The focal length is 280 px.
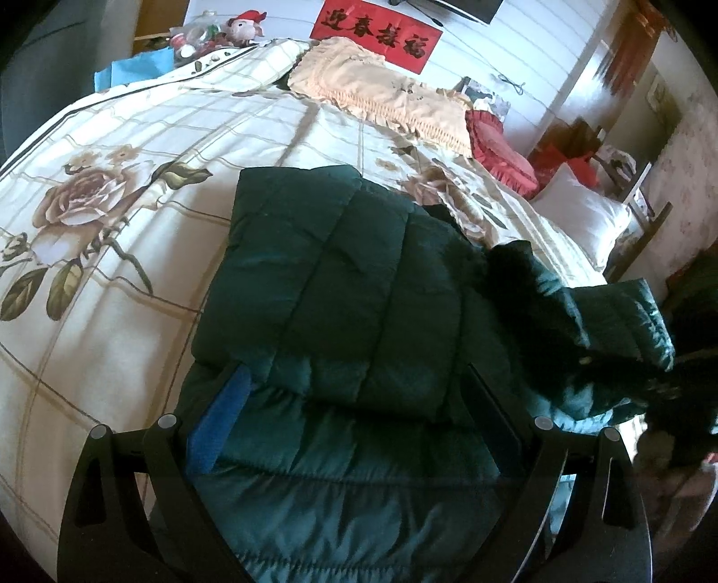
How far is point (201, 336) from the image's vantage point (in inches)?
4.96

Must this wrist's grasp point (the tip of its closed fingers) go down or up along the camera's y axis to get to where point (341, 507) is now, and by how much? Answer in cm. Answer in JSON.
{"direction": "down", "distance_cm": 6.3}

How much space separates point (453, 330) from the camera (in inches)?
6.28

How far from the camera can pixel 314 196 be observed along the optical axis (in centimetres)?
18.6

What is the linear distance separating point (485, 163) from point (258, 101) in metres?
0.734

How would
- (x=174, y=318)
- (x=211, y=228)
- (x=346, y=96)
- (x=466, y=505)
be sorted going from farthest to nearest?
(x=346, y=96) → (x=211, y=228) → (x=174, y=318) → (x=466, y=505)

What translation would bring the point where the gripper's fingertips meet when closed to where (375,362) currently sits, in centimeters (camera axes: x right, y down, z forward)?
(1.0, 0.0, 0.7)

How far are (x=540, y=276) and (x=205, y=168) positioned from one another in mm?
336

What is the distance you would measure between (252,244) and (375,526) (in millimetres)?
164

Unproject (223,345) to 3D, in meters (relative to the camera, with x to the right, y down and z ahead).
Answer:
(-0.065, 0.026, 0.124)

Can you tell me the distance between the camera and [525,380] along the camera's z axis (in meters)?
0.151

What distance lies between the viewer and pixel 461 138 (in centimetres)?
78.3

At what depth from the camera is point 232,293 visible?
0.447 feet

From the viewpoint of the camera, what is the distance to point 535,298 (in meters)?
0.164

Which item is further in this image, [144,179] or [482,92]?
[482,92]

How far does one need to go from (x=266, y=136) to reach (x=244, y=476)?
0.407m

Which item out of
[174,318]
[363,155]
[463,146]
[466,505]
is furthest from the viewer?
[463,146]

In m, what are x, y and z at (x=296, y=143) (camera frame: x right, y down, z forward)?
(-0.083, -0.211, 0.343)

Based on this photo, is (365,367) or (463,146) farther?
(463,146)

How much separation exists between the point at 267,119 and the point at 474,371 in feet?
1.580

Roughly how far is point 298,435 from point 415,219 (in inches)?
6.73

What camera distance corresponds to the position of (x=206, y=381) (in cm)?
11.5

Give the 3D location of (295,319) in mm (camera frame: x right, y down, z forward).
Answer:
(-30, 13, 137)

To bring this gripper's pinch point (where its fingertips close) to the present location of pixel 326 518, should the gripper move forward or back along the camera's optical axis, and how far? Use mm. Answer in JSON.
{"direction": "back", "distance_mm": 37}

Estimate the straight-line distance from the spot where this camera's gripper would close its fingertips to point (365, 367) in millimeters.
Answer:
7

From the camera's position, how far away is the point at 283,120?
0.403 metres

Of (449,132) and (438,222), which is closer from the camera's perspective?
(438,222)
